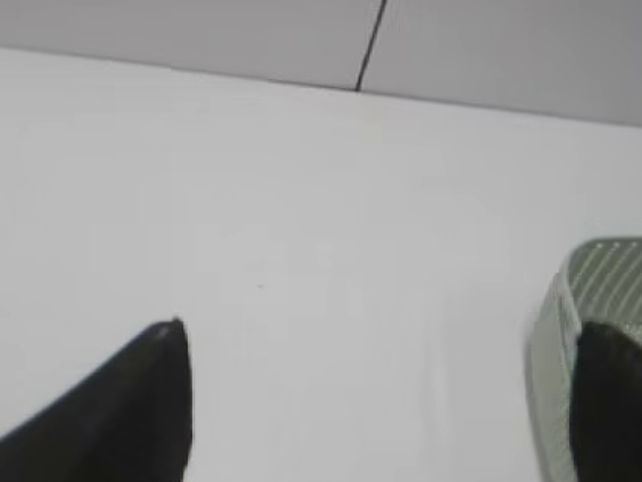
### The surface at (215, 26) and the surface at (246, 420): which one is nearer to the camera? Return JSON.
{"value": "surface at (246, 420)"}

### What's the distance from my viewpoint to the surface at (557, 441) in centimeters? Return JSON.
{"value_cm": 40.3}

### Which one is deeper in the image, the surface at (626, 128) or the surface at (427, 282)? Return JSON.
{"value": "surface at (626, 128)"}

